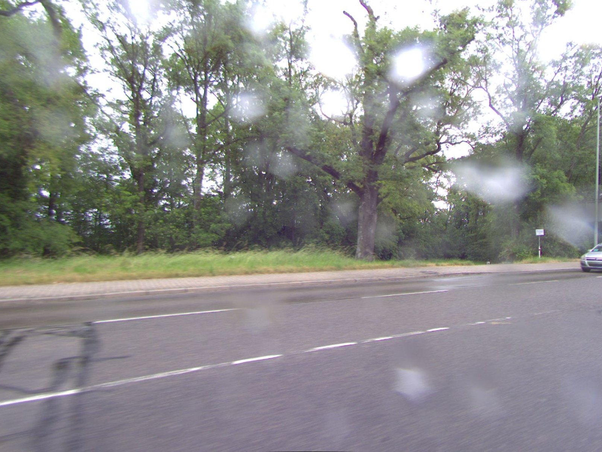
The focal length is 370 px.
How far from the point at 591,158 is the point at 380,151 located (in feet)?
64.1

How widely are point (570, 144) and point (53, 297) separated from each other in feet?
115

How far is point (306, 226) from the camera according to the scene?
34206 millimetres

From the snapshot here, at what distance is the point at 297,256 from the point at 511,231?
19.2 m

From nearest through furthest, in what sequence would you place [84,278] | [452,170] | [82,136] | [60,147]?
[84,278], [60,147], [82,136], [452,170]

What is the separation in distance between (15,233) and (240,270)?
1232 centimetres

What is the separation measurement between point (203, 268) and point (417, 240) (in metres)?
68.6

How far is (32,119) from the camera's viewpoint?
1514 cm

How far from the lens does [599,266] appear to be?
1728 cm

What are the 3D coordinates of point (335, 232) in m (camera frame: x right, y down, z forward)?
(3.22, 0.59, 33.95)

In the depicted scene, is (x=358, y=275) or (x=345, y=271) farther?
(x=345, y=271)

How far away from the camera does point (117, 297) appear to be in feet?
29.3

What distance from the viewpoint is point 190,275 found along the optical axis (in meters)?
12.2

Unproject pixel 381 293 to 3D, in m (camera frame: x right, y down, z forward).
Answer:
(2.00, 1.62, 9.09)

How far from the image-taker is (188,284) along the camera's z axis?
34.5ft

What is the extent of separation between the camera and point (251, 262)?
14.1 meters

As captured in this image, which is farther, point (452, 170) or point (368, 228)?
point (452, 170)

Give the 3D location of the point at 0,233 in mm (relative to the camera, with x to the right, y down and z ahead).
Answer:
(-14125, 334, 17928)

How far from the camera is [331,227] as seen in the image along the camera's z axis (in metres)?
33.8

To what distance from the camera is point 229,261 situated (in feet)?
52.7

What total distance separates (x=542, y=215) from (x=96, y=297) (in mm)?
28507

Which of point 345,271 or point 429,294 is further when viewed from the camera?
point 345,271

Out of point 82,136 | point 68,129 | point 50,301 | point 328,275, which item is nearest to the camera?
point 50,301
